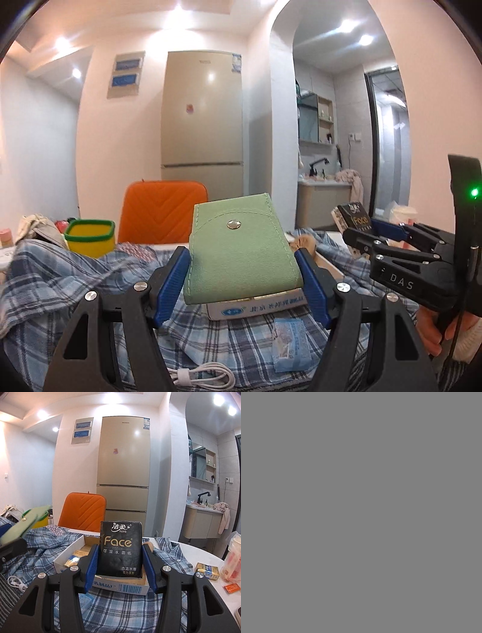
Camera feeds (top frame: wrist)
If I'm looking through this camera, how far away is the yellow tub at (90, 238) (inches)? -> approximately 12.0 in
If I'm looking through this camera, how far away is the green pouch at (241, 250) (inches)? -> approximately 4.6 in
If I'm looking through this camera, how far away is the surface at (249, 295) (inches)? -> approximately 3.8 in
If I'm looking through this camera, how far away is the surface at (384, 129) (inches)? -> approximately 92.8 in
If I'm looking through this camera, how far away is the orange chair at (162, 214) (inches)? -> approximately 23.2 in
